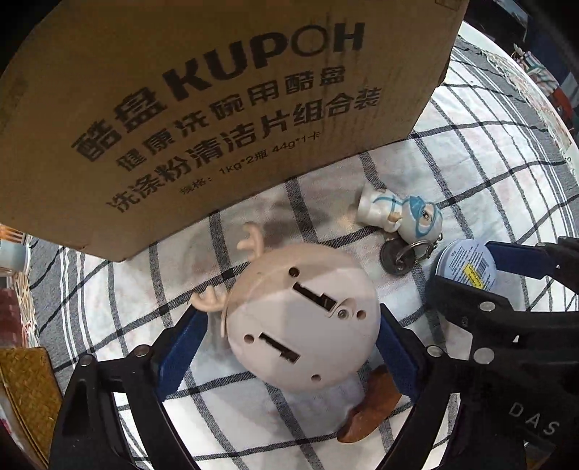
The large cardboard box at [202, 107]: less than 5 inches from camera?
=> yes
which one is more distant the spot at [331, 362] or the spot at [410, 125]
=> I think the spot at [410, 125].
How far does the beige deer-shaped toy at [301, 321] lie from the point of view of this shot?
=> Estimated at 3 inches.
From this vantage point, how far off is the spot at [222, 353]?
=> Close to 5 inches.
The spot at [168, 197] — depth?
=> The camera is 4 inches from the spot at [168, 197].
What's the camera's distance to the spot at [266, 122]?
=> Looks like 3 inches.
Does the spot at [431, 282] fall at a range of less than 6.1 inches from the camera?
=> yes
